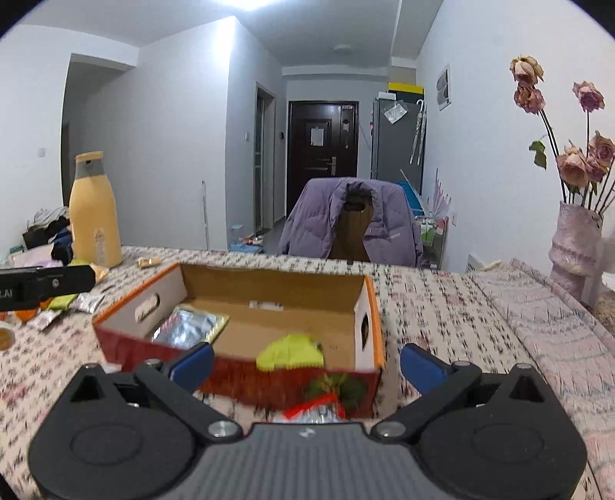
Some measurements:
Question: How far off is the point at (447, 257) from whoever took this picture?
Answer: 1806mm.

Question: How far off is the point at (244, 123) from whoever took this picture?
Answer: 2860mm.

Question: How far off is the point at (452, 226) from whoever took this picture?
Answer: 1747mm.

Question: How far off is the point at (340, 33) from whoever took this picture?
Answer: 2472mm.

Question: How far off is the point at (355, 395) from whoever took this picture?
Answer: 242mm.

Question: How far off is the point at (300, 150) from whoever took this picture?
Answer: 4459mm.

